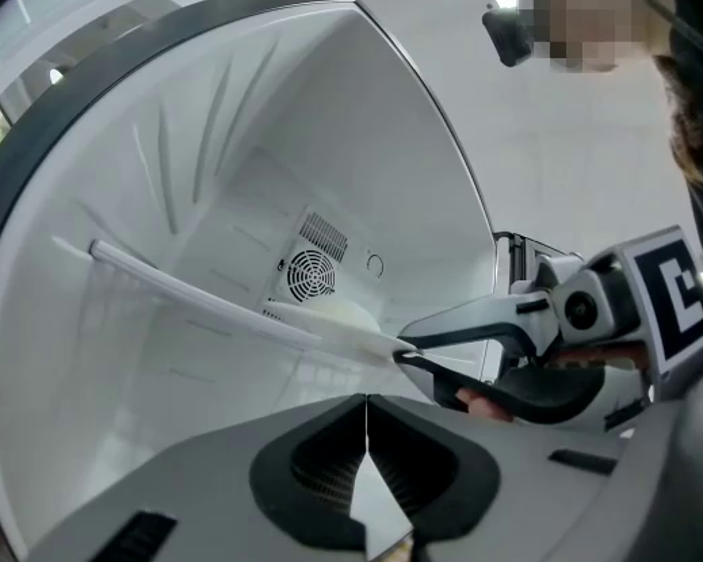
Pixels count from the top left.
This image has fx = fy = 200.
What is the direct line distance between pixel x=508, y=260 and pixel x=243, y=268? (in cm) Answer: 38.5 cm
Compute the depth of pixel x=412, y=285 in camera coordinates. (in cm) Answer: 37.7 cm
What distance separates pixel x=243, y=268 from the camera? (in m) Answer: 0.235 m
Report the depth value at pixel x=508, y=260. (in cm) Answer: 27.9 cm
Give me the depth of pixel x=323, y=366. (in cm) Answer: 31.0 cm
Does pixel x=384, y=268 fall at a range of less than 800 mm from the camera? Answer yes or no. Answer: Yes
